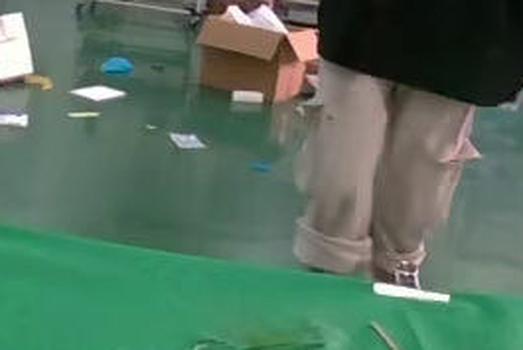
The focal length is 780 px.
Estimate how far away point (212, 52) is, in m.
4.09
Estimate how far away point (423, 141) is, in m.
1.48
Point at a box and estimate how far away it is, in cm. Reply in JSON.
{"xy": [243, 56], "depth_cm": 404.4}
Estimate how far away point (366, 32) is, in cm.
137.1
